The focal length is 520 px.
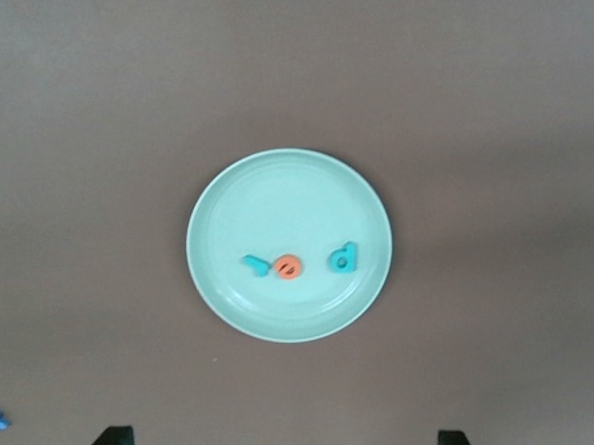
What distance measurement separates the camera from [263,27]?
0.471 metres

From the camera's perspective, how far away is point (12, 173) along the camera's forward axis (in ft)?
1.677

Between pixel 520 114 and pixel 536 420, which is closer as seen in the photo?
pixel 520 114

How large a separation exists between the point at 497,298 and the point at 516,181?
128mm

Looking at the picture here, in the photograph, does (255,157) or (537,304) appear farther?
(537,304)

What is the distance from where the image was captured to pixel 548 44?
0.470 metres

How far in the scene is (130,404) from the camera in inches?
22.94

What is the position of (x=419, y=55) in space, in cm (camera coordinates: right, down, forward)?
(11.2, -15.3, 47.5)

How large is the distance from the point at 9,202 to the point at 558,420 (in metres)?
0.650

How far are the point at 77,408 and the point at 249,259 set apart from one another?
273mm

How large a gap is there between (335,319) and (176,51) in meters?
0.300

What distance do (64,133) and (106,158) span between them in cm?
4.4

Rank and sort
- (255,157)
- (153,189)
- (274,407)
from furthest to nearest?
(274,407) → (153,189) → (255,157)

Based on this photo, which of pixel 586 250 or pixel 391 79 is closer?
pixel 391 79

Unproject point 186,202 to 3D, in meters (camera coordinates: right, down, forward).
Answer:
(-0.108, -0.019, 0.517)

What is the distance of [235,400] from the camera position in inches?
22.83

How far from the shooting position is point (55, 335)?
1.834ft

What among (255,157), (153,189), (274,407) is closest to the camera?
(255,157)

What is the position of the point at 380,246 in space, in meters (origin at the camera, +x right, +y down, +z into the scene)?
(0.084, 0.024, 0.509)

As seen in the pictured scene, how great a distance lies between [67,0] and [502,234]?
46.3 centimetres

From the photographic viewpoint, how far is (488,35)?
469 millimetres

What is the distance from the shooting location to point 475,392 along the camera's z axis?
0.573 m

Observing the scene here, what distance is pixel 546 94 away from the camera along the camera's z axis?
482 mm
